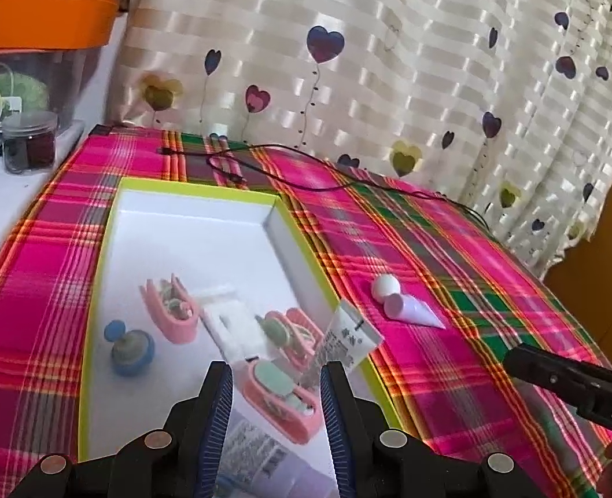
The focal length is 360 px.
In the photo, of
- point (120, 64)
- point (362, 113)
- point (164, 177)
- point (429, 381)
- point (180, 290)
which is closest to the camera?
point (180, 290)

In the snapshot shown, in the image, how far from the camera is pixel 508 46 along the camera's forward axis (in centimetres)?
66.5

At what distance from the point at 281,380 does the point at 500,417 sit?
0.196m

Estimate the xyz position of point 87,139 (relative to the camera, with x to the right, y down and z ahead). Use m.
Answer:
(-0.312, -0.166, 0.430)

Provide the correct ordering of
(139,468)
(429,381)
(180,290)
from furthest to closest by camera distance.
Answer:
(429,381) → (180,290) → (139,468)

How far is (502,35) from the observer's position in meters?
0.633

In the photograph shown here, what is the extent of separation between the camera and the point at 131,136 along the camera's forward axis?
1.574 feet

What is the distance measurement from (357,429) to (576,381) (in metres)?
0.167

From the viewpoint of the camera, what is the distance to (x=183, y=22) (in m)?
0.424

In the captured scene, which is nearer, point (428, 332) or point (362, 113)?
point (428, 332)

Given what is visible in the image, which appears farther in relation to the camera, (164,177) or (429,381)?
(164,177)

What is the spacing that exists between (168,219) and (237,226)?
0.217ft

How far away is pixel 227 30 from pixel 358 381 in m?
0.541

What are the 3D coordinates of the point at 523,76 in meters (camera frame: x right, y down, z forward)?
(0.537, -0.432, 0.684)

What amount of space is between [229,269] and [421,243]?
0.966ft

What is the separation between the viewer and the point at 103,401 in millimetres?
146

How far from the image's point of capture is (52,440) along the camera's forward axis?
0.120 metres

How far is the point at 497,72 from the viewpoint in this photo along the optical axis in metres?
0.702

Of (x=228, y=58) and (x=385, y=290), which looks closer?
(x=385, y=290)

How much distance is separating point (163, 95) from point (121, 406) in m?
0.484

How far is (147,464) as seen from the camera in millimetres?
61

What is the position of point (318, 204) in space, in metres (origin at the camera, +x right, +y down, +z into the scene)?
(0.016, -0.058, 0.463)

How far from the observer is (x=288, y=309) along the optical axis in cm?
24.4
